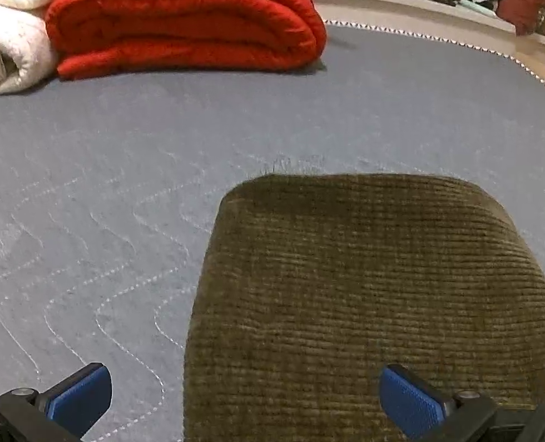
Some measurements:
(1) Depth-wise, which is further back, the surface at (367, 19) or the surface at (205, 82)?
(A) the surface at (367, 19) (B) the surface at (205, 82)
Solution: A
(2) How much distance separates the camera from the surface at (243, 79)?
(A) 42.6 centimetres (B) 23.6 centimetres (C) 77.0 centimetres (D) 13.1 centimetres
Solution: C
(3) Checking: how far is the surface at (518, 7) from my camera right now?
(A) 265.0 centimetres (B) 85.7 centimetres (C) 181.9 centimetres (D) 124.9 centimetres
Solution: D
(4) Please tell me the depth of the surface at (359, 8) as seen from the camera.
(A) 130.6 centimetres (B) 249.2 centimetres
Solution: A
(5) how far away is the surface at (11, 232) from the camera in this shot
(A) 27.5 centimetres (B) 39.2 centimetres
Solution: B
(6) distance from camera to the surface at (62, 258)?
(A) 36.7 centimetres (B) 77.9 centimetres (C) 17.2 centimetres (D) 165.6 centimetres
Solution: A
